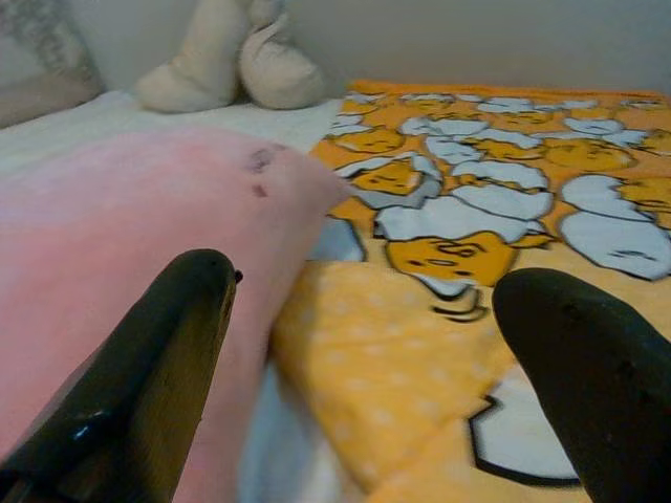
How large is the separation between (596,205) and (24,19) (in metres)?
1.381

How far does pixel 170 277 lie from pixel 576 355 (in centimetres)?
7.7

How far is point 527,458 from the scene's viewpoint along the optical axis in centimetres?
21.0

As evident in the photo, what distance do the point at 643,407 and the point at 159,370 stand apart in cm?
7.0

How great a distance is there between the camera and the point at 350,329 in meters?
0.317

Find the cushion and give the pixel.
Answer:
(116, 240)

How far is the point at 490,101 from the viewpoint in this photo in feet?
3.476

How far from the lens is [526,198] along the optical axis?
0.580 m

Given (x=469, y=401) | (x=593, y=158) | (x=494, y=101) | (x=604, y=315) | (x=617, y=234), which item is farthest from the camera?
(x=494, y=101)

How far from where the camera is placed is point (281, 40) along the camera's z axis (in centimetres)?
109.3

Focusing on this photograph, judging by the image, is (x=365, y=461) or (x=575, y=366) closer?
(x=575, y=366)

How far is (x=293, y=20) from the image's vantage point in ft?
3.836

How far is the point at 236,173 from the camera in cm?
29.1

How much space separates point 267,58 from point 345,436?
1.011 metres

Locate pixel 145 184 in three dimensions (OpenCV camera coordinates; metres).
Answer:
(-0.114, -0.039, 0.260)

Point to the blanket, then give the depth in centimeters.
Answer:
[440,252], 46.4 centimeters

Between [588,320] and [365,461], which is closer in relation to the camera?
[588,320]

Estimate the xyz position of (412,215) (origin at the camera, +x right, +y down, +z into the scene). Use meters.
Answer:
(0.099, -0.042, 0.539)

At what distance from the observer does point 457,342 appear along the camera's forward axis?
0.296 meters
